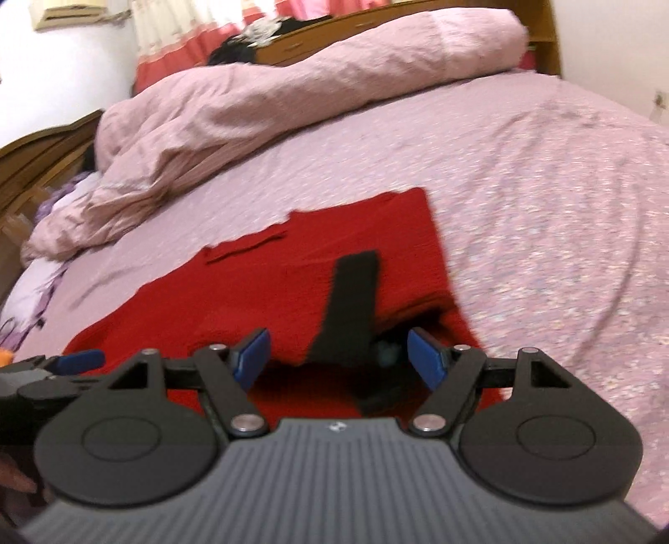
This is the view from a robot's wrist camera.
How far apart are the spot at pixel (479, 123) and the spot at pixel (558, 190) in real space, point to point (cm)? 22.7 cm.
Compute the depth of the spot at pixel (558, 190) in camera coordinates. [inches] 10.9 in.
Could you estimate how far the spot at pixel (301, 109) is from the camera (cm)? 65.2 cm.
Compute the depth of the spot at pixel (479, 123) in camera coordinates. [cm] 44.7 cm.
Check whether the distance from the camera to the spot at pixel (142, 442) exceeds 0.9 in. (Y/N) Y.
